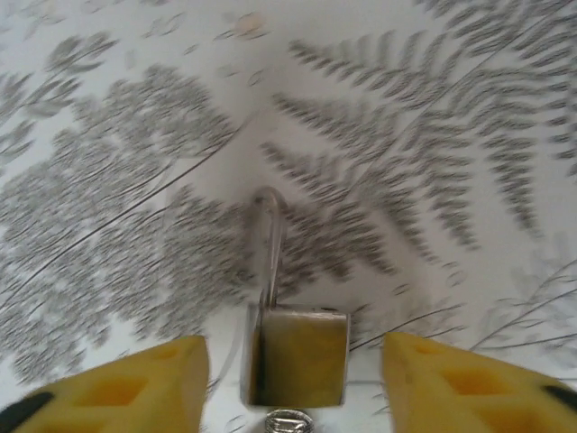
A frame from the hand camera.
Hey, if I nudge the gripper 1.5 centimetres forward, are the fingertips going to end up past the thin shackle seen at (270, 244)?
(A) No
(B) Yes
A

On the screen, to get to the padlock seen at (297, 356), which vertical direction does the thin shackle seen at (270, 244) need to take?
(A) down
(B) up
A

